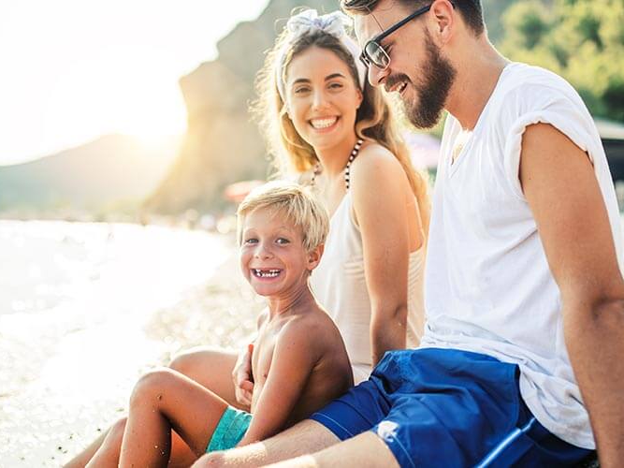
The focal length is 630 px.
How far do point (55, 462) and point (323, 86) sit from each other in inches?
111

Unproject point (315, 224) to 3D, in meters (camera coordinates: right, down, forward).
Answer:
(0.02, -0.04, 2.62)

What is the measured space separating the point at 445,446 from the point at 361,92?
78.3 inches

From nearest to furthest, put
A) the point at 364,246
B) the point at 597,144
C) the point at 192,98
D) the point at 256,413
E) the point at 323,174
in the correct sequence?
the point at 597,144, the point at 256,413, the point at 364,246, the point at 323,174, the point at 192,98

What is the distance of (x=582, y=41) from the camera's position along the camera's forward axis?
44.4m

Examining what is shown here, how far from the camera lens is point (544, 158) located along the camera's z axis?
1.76m

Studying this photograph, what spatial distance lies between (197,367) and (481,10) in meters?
1.98

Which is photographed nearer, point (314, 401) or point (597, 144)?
point (597, 144)

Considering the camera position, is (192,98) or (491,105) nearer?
(491,105)

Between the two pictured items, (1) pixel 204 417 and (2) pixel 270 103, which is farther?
(2) pixel 270 103

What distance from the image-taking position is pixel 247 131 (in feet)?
237

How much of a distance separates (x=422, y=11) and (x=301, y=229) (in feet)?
3.15

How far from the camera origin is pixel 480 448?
70.3 inches

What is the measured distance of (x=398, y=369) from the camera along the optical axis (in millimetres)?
2202

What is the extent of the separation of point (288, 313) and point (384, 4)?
124 centimetres

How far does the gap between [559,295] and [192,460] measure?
5.34ft

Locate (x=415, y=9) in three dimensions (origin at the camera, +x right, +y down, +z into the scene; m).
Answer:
(0.38, -0.82, 2.28)

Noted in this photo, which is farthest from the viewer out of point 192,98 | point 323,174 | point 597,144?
point 192,98

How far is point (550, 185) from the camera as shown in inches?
68.6

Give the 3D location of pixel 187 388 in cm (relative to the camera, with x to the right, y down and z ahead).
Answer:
(-47, 58, 236)

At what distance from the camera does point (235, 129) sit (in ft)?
242

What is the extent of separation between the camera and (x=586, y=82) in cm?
3585

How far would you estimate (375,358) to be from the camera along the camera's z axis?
2.72 metres
